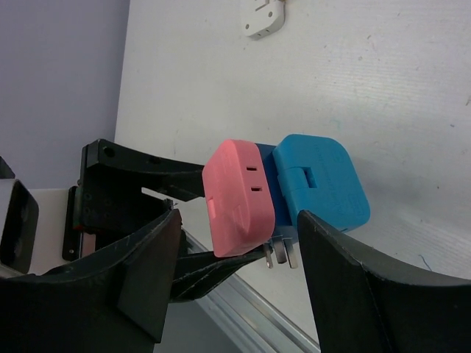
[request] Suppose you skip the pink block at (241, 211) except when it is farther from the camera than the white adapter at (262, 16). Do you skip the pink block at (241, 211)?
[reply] yes
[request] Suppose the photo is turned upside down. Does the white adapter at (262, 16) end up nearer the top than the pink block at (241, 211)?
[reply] no
